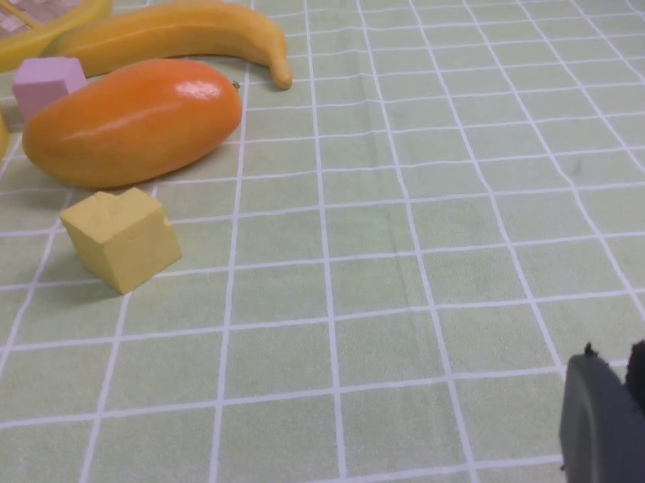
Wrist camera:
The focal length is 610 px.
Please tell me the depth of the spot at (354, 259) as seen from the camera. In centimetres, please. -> Approx. 30.8 centimetres
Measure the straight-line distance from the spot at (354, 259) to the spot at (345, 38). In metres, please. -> Approx. 0.257 metres
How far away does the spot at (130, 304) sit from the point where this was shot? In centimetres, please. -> Approx. 29.7 centimetres
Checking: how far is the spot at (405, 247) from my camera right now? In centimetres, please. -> Approx. 31.3 centimetres
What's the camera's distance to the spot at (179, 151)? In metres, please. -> Approx. 0.357 metres
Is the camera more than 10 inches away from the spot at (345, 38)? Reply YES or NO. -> YES
